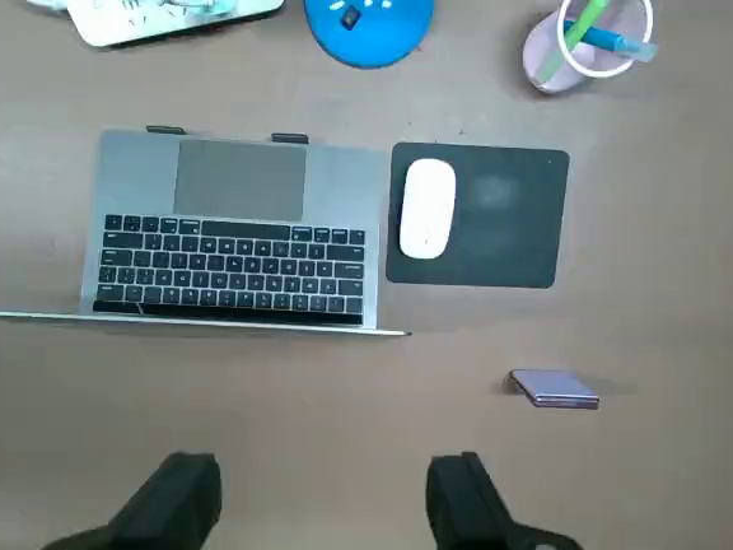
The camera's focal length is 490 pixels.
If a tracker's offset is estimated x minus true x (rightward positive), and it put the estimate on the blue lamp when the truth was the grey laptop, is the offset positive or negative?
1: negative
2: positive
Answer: 2: positive
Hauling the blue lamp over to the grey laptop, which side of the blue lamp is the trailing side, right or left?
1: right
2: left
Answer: 1: right
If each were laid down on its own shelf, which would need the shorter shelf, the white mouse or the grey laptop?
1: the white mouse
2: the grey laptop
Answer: 1: the white mouse
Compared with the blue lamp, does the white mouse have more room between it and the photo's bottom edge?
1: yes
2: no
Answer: 2: no
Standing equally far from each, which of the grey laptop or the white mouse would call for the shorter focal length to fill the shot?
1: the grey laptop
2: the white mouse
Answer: 1: the grey laptop
